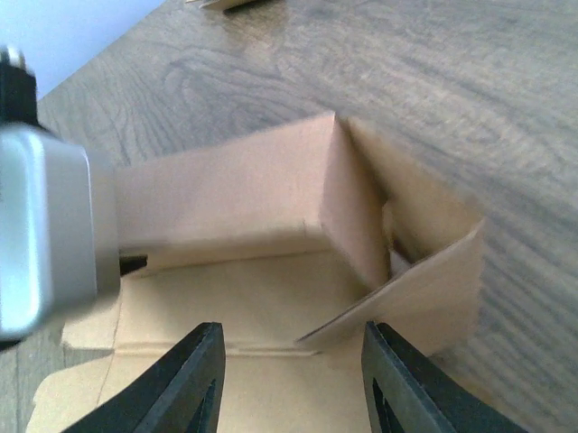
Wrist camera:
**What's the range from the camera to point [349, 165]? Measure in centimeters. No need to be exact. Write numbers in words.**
Eleven centimetres

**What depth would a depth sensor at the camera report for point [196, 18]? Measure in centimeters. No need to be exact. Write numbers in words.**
Forty-seven centimetres

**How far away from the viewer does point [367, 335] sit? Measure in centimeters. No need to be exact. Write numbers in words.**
Nine centimetres

